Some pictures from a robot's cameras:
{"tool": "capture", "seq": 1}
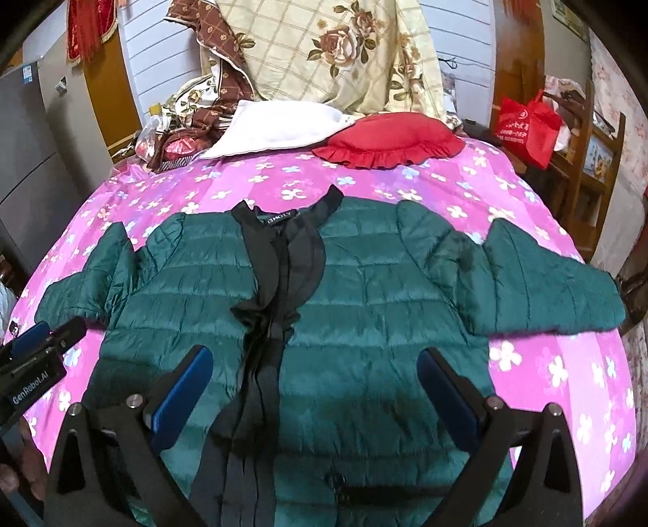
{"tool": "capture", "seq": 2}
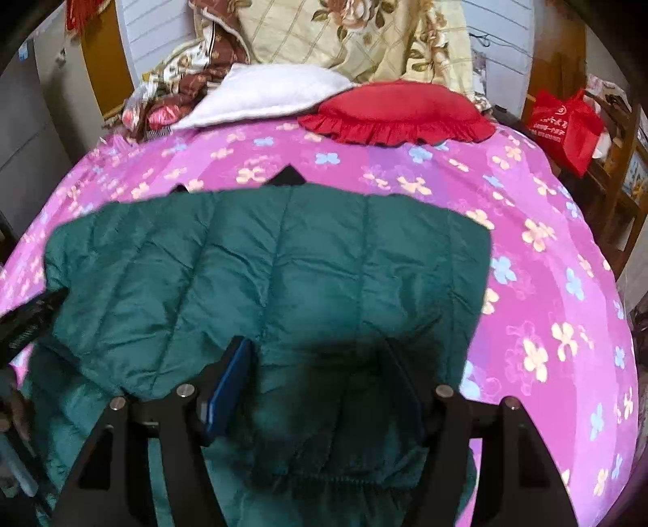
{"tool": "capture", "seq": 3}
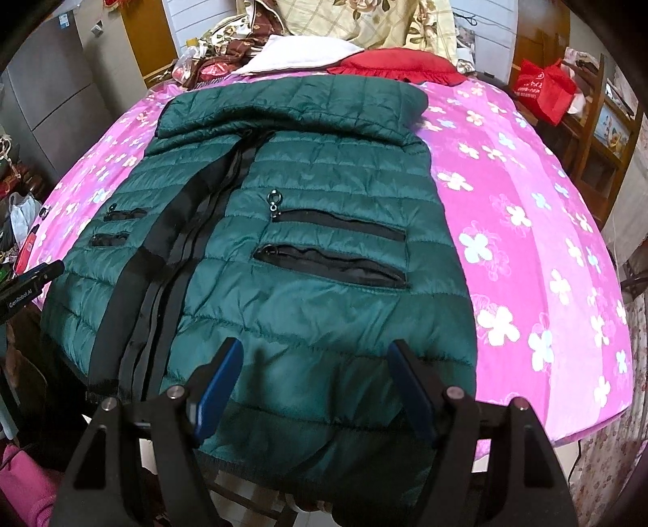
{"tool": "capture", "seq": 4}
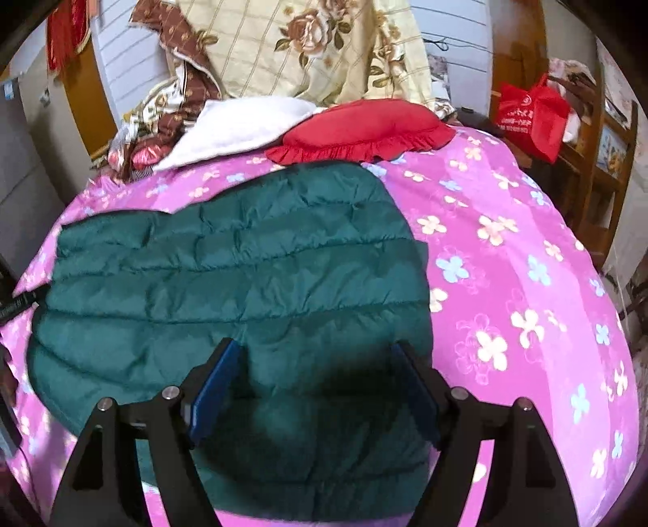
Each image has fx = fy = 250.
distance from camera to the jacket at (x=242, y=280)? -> The jacket at (x=242, y=280) is at a depth of 0.150 m.
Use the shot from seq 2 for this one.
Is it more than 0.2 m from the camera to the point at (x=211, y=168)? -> yes
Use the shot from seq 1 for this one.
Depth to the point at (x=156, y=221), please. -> The point at (x=156, y=221) lies at roughly 0.449 m from the camera.
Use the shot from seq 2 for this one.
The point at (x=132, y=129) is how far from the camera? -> The camera sees the point at (x=132, y=129) at a depth of 0.619 m.
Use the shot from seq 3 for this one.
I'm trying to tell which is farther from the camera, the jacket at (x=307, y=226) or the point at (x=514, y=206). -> Of the two, the jacket at (x=307, y=226) and the point at (x=514, y=206), the farther is the point at (x=514, y=206).
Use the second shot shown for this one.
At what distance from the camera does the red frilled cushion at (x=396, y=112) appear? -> The camera's distance to the red frilled cushion at (x=396, y=112) comes out to 0.337 m.
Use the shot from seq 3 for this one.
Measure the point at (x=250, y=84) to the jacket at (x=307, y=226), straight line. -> In the real scene, the point at (x=250, y=84) and the jacket at (x=307, y=226) are separated by 0.321 m, point to point.
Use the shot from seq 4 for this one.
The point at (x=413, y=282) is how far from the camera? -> The camera's distance to the point at (x=413, y=282) comes out to 0.141 m.
